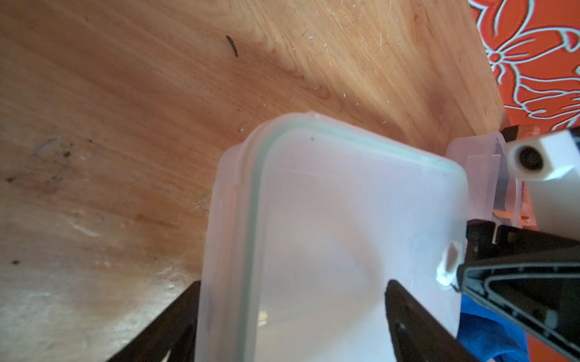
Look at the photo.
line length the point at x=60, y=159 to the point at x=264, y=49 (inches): 5
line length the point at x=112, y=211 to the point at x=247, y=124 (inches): 3
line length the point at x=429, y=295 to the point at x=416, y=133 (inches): 7
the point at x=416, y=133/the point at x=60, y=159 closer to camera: point at x=60, y=159
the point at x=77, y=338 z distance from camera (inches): 4
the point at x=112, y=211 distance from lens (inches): 4
